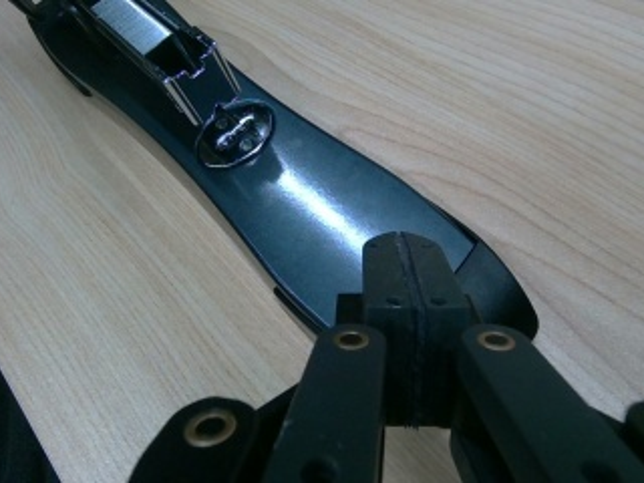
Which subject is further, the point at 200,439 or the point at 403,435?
the point at 403,435

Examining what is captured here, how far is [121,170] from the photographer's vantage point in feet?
0.573

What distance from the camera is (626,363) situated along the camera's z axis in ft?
0.349

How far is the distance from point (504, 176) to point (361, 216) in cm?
5.1

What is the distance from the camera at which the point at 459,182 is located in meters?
0.140

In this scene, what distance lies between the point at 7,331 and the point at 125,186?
6.1cm

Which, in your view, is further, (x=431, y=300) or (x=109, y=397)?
(x=109, y=397)

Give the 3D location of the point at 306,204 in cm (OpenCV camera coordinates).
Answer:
(-0.4, -1.1, 13.1)

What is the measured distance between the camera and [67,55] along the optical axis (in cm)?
18.3

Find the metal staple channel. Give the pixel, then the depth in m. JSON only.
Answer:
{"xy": [151, 35], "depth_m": 0.136}

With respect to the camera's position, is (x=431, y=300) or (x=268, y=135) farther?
(x=268, y=135)

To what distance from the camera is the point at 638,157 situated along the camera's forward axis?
12.9 centimetres

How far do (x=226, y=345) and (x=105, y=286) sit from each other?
50mm

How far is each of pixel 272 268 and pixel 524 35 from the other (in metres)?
0.130

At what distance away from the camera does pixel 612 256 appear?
11.8cm

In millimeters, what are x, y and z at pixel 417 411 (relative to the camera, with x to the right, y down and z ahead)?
(16, 29, 74)

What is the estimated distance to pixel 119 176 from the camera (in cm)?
17.3

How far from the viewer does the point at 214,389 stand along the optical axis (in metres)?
0.130
